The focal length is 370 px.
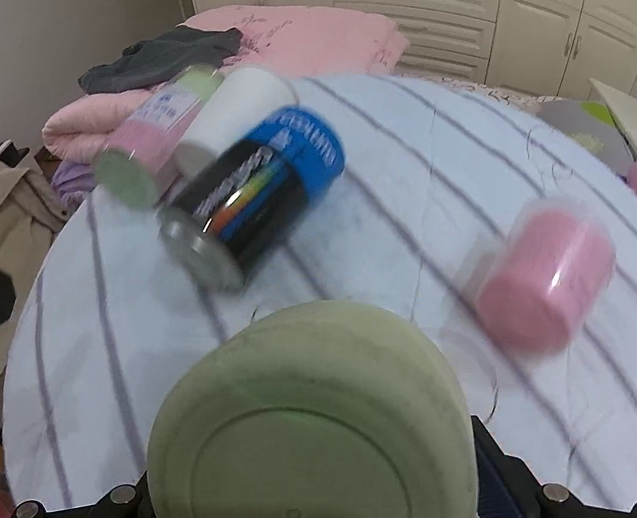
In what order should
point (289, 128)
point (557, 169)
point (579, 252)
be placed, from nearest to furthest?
point (579, 252), point (289, 128), point (557, 169)

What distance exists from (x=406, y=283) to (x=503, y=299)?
0.202 feet

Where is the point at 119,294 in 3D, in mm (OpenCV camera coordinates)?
(-132, 18, 217)

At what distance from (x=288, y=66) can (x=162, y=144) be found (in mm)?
730

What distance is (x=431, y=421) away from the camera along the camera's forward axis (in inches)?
2.22

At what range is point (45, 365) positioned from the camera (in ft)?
0.610

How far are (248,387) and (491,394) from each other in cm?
14.6

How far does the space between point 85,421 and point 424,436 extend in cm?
19.4

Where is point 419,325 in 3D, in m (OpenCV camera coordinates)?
(0.054, 0.034, 0.186)

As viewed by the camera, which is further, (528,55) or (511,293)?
(528,55)

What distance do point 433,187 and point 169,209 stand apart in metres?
0.179

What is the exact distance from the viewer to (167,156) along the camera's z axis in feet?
0.806

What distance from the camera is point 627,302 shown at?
181mm

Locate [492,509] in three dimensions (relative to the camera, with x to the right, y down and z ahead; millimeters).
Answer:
(44, 61, 68)

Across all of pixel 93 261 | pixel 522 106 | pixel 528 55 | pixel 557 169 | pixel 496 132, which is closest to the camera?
pixel 93 261

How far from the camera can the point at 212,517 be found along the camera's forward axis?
0.058m

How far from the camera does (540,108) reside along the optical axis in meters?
0.999

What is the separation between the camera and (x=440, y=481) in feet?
0.177

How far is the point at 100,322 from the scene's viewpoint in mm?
204

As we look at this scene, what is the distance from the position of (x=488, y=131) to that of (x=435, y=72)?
5.519ft

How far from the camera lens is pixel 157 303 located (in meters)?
0.209

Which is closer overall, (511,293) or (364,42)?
(511,293)

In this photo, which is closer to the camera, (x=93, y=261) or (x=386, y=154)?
(x=93, y=261)
